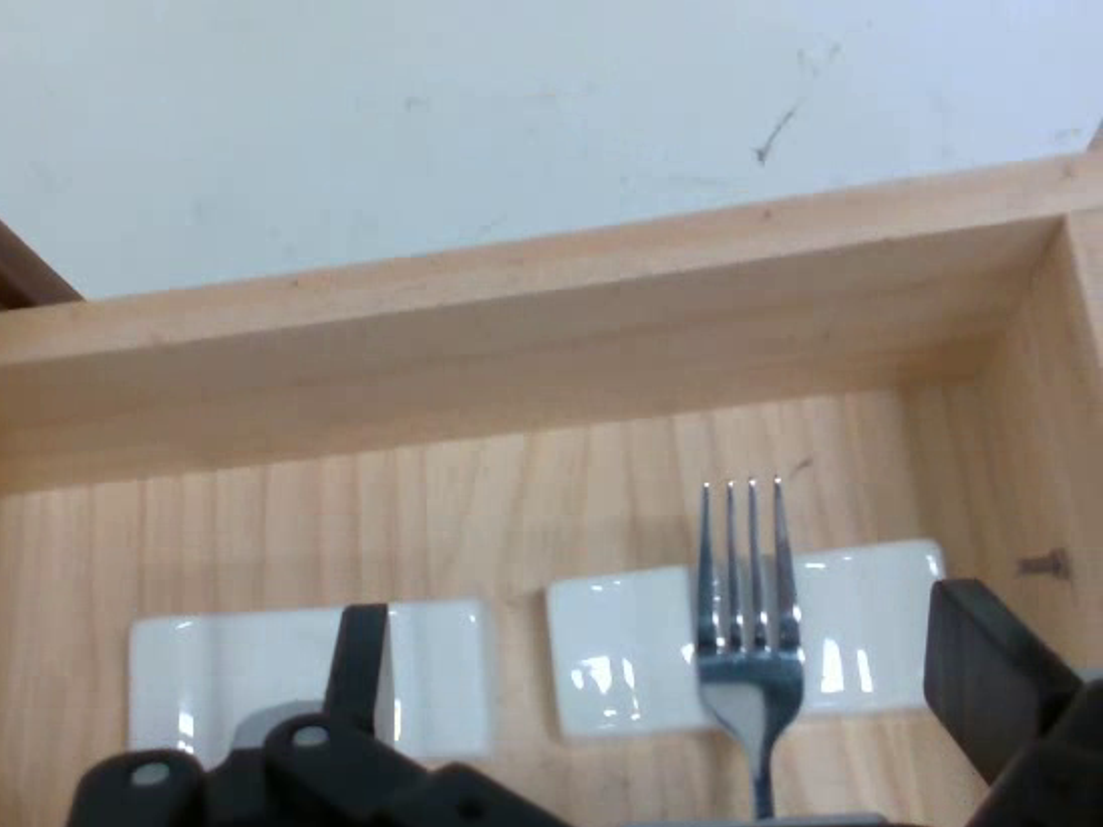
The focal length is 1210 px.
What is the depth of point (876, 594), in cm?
31.3
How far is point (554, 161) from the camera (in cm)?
44.3
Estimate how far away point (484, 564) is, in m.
0.354
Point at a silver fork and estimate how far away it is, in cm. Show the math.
Position in the image: (751, 679)
Edges: (697, 647), (800, 647)
Apparent span = 800 - 697 = 103 px
Real span: about 2.5 cm
Distance = focal length * real span / apparent span = 1210 * 2.5 / 103 = 29.4 cm
